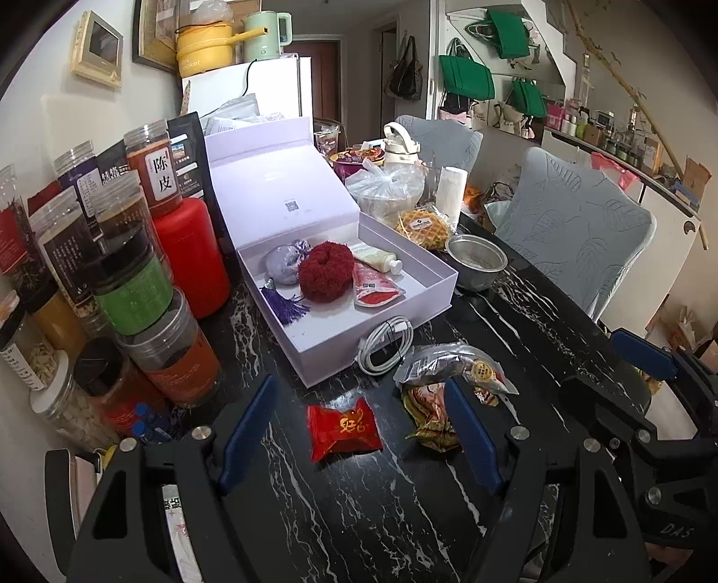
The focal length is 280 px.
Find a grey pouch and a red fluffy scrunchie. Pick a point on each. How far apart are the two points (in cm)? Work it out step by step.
Grey pouch: pixel (284, 264), depth ≈ 38.6 cm
Red fluffy scrunchie: pixel (326, 271), depth ≈ 34.3 cm
Gap across the image ≈ 6.9 cm
Depth gap = 38.6 - 34.3 = 4.3 cm
Total distance = √(gap across the image² + depth gap²) = √(6.9² + 4.3²) = 8.1 cm
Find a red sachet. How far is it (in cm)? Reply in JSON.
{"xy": [343, 431], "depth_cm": 21.3}
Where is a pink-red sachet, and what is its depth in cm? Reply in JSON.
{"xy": [375, 291], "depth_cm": 37.7}
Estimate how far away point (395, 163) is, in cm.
49.6
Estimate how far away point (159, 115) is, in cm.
59.2
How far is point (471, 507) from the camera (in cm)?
18.0
